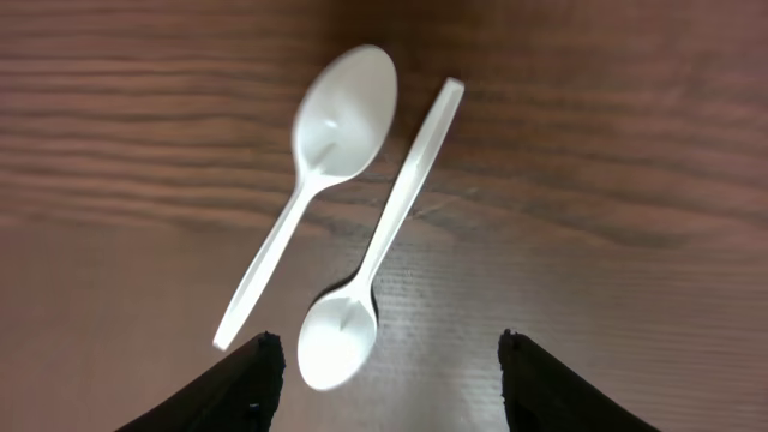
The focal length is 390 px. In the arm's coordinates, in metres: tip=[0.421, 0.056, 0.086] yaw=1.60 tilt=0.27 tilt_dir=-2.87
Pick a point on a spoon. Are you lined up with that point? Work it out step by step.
Spoon: at (337, 336)
Going straight down, the gripper lands at: (398, 249)
Error right in the picture ≈ -0.029 m
Error up in the picture ≈ -0.047 m
Picture right, in the arm's axes = (cos(yaw), sin(yaw)) = (cos(1.60), sin(1.60)) = (-0.029, 1.000)
Picture up, in the arm's axes = (-sin(yaw), cos(yaw)) = (-1.000, -0.029)
Move = error right · picture right + error up · picture up = -0.029 · (-0.029, 1.000) + (-0.047) · (-1.000, -0.029) = (0.048, -0.028) m
New position = tip + move = (0.421, 0.056) + (0.048, -0.028) = (0.469, 0.028) m
Length of the move = √(0.048² + (-0.028)²) = 0.056 m
Lined up (within 0.02 m)? 0.056 ≥ 0.02, so no
